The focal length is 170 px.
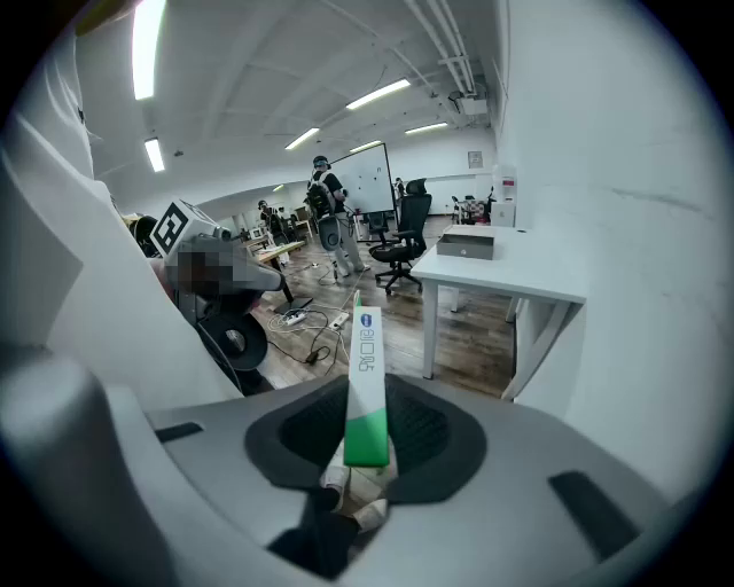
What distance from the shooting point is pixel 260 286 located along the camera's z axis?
188 mm

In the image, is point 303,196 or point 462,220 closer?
point 462,220

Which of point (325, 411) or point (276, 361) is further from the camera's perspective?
point (276, 361)

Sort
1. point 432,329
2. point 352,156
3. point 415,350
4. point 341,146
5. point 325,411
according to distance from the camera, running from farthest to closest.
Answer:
point 341,146 > point 352,156 > point 415,350 > point 432,329 > point 325,411

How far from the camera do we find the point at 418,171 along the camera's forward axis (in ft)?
17.66

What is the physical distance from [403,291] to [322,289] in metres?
1.12

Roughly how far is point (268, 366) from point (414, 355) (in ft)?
3.95

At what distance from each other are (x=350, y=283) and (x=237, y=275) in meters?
2.20

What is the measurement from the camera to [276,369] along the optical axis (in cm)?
125.5

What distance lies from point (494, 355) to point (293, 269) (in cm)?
355.0

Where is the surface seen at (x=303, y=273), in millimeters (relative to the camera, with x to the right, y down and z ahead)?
(-1195, -298, 3119)

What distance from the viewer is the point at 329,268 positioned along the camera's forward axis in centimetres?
305.5

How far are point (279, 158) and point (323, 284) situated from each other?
4.43 m

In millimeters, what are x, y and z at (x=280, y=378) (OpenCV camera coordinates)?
(-674, 699, 1174)

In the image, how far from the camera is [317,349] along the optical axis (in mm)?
1404

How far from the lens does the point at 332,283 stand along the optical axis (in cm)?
248.0

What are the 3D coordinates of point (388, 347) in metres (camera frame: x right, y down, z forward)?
(0.163, 0.454, 1.289)

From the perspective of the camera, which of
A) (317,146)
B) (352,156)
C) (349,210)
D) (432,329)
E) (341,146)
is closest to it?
(432,329)

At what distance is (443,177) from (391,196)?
459.6 cm

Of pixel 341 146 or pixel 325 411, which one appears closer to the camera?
pixel 325 411

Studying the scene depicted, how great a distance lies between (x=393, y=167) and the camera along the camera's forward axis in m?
5.72

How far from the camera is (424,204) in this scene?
166.5 cm

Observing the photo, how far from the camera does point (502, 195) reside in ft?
5.29
